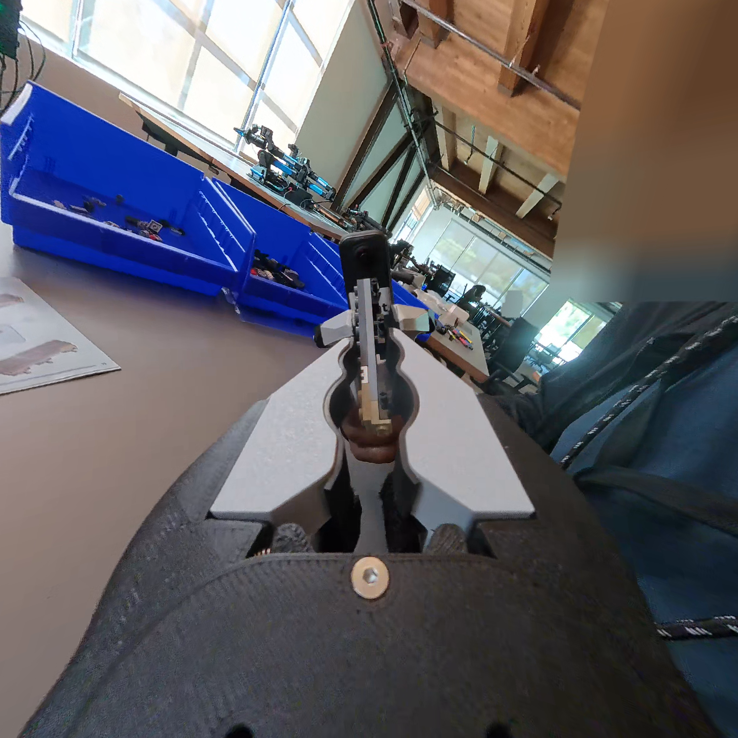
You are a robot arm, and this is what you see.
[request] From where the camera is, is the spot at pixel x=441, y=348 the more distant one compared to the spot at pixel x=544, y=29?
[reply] No
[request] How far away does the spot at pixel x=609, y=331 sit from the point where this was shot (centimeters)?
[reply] ~29.5 cm
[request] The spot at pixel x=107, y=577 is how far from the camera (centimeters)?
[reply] ~14.8 cm
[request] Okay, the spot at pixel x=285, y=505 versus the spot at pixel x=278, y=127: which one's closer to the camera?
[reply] The spot at pixel x=285, y=505
